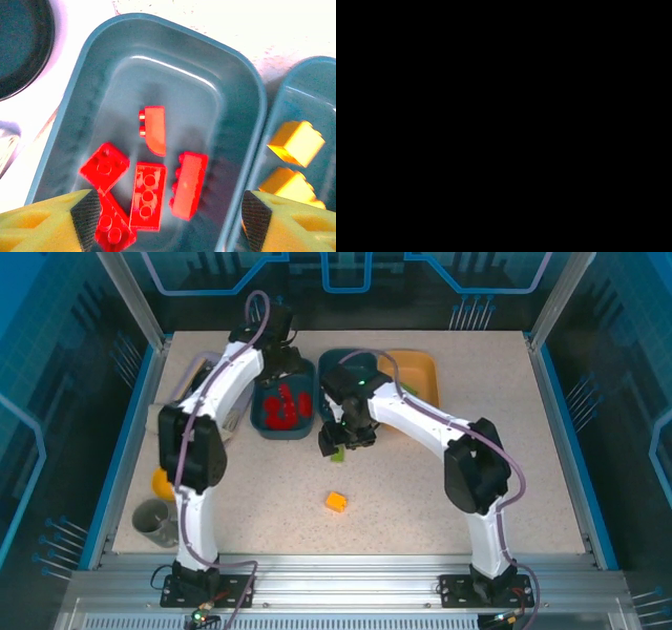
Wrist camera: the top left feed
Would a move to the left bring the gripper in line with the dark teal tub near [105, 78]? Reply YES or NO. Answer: YES
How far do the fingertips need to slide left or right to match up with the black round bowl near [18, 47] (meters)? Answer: left by 0.150
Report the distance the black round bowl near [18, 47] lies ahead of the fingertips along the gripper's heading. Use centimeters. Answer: 14.1
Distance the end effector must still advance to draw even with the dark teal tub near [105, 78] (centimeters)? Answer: 14.7
